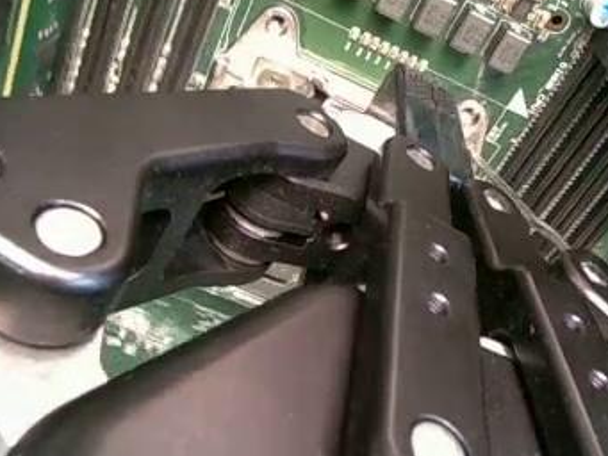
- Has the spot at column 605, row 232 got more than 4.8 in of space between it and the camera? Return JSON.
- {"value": true}
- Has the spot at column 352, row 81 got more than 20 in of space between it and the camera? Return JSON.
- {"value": false}
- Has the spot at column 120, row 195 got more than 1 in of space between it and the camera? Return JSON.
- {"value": true}
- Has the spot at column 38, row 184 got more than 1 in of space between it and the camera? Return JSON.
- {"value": true}
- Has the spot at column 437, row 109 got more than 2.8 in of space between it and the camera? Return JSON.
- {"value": true}
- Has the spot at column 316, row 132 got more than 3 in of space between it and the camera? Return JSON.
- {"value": true}
